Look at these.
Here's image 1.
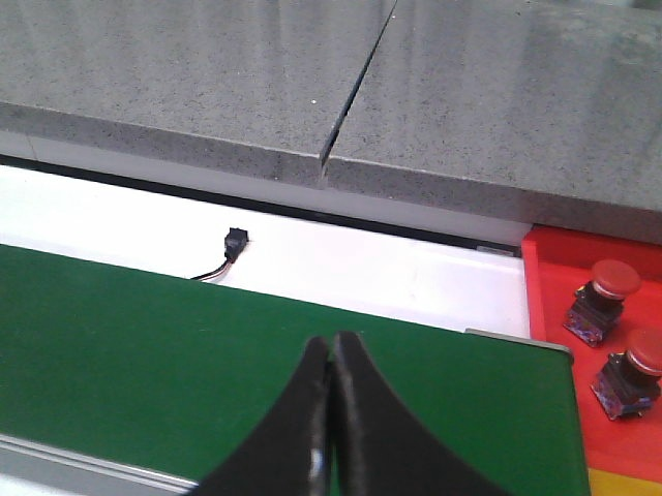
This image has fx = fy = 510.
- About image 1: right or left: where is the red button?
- Right.
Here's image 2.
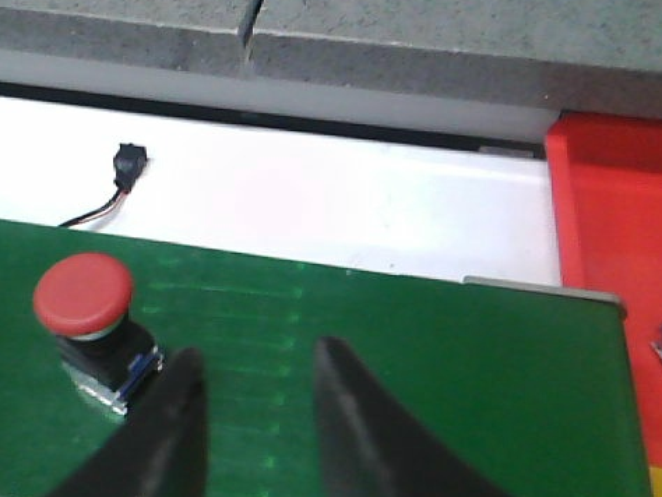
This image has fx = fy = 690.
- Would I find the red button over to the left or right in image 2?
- Left.
